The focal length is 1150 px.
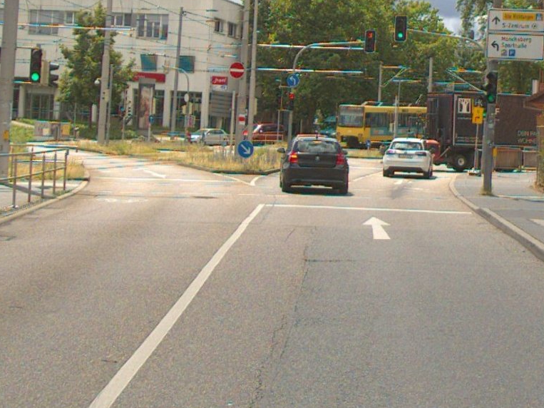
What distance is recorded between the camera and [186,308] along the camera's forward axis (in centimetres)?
988

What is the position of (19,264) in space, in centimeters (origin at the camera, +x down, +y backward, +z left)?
(61, -1288, 273)

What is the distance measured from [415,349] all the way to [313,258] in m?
5.60

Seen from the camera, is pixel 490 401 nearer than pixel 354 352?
Yes

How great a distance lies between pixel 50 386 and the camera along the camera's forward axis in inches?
275

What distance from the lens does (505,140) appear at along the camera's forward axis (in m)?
55.2

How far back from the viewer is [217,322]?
9314 millimetres

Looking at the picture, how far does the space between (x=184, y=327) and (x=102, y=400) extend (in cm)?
235

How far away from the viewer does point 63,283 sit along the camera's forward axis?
11.3m

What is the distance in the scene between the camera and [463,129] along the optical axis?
178 ft

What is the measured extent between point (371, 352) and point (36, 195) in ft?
57.4

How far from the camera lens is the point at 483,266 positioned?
13576 millimetres

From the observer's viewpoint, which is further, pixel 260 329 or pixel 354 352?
pixel 260 329

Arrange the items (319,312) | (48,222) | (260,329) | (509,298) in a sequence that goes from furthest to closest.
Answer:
(48,222) → (509,298) → (319,312) → (260,329)

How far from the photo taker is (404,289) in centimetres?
1115

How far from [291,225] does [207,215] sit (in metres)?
1.89

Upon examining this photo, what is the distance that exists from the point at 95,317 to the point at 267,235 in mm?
7527

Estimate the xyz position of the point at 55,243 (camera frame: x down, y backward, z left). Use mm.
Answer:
(480, -15267, 2783)

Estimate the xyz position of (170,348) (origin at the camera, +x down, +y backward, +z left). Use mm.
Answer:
(962, -8262, 709)

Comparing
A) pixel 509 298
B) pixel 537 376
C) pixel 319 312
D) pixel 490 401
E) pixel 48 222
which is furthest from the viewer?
pixel 48 222

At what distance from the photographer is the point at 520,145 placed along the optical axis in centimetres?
5526

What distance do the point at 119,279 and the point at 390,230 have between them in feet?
24.7

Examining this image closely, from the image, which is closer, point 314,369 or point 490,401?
point 490,401
